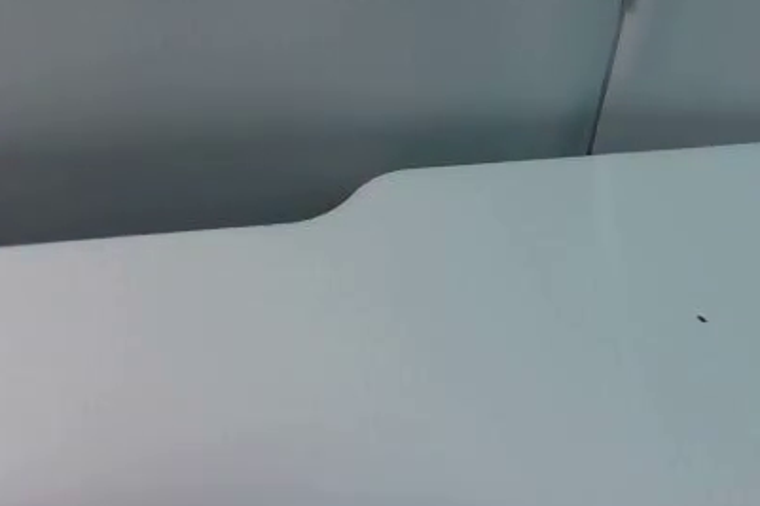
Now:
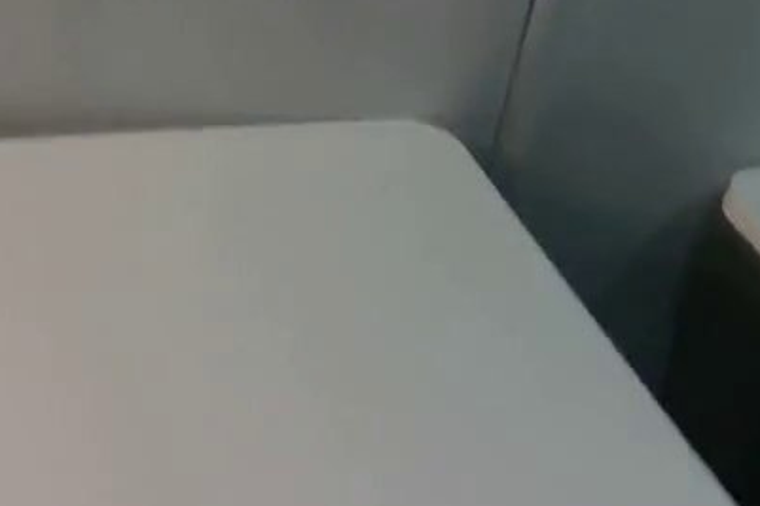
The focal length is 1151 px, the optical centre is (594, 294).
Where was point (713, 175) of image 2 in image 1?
out of view
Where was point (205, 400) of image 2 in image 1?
out of view
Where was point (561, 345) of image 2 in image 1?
out of view
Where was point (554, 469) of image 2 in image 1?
out of view
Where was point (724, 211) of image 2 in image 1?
out of view
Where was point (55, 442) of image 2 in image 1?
out of view
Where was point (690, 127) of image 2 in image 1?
out of view
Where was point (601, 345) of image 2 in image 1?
out of view
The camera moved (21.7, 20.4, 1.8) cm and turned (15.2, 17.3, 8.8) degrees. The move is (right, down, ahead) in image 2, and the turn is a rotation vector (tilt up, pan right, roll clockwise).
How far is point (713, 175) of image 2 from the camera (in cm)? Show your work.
Match in image 1: out of view, so can't triangulate
Depth ≈ 100.5 cm
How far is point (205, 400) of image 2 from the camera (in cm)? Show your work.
Match in image 1: out of view, so can't triangulate
Depth ≈ 56.3 cm
